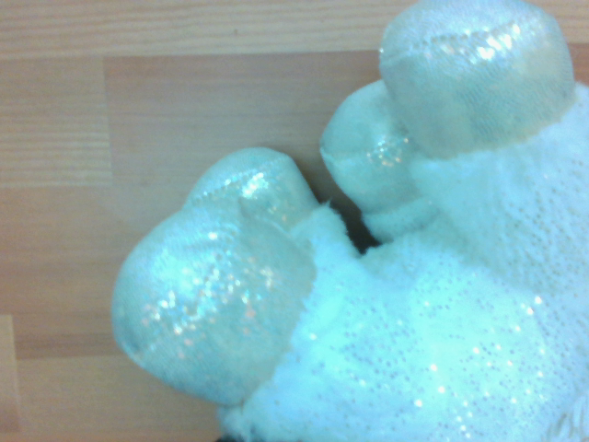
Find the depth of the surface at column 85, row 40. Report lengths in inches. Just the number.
6.3
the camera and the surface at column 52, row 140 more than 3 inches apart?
yes
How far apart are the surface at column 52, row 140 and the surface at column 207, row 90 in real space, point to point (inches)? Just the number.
1.8
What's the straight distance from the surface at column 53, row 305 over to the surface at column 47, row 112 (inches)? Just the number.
2.2
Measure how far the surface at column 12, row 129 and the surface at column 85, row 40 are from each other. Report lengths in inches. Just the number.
1.3
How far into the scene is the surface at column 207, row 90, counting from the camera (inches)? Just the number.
6.4
